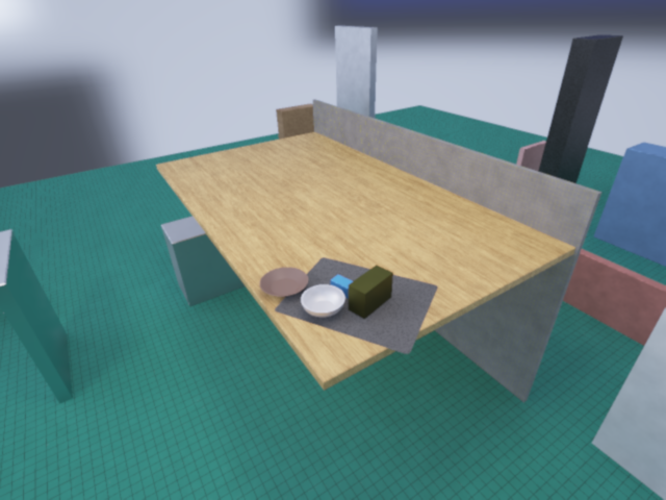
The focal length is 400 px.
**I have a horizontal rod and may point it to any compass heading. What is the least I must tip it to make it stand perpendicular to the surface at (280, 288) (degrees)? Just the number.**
89

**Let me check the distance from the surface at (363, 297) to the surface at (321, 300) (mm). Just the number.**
158

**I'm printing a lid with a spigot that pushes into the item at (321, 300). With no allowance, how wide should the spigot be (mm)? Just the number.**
115

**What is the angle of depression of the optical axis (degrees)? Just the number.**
32

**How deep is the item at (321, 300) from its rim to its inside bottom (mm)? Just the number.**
36

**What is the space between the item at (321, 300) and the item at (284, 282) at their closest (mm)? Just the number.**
30

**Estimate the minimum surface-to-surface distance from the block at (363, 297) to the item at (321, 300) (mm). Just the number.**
9

